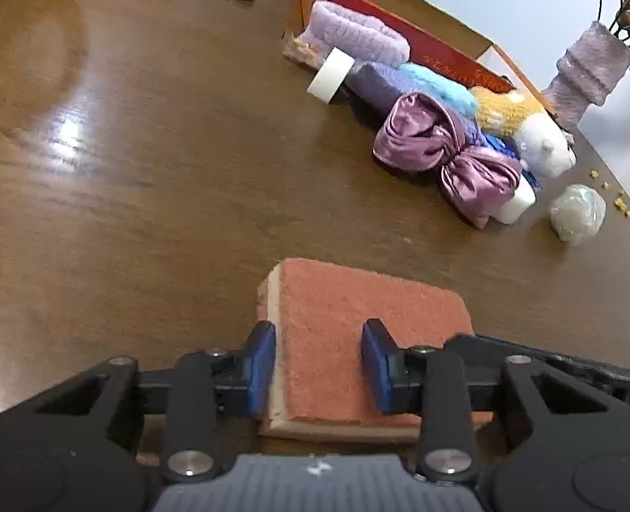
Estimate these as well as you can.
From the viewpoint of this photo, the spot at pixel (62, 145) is 19.3 cm away.
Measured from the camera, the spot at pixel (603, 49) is 67.1 cm away.
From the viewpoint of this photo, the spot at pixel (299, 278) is 17.3 cm away.
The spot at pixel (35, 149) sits 18.3 cm from the camera.
